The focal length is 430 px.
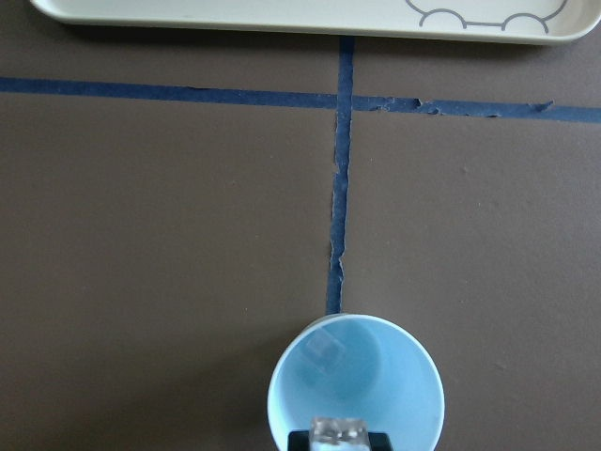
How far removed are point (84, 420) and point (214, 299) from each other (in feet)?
0.357

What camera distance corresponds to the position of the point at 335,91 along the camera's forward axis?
0.932ft

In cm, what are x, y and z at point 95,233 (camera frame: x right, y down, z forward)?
(-13.2, 0.6, 27.8)

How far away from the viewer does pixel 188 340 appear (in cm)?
27.2

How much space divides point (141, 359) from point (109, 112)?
0.525ft

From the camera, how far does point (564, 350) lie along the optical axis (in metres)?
0.272

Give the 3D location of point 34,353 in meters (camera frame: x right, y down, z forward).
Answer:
(-0.168, 0.081, 0.272)

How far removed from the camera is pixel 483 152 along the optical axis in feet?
0.922

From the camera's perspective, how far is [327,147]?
281 millimetres

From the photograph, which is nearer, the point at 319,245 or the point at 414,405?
the point at 414,405

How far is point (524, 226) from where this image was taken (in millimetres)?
277

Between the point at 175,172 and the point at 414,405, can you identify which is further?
the point at 175,172

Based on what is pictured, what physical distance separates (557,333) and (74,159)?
327 millimetres

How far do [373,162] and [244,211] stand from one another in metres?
0.089

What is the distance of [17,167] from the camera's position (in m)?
0.281

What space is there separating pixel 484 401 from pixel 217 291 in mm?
180

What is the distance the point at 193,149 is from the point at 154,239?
63 millimetres

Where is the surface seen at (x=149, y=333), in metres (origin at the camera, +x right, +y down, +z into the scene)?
(-0.095, 0.068, 0.273)

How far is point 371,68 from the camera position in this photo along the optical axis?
0.285m

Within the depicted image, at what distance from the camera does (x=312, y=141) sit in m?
0.282

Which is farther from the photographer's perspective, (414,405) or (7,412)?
(7,412)
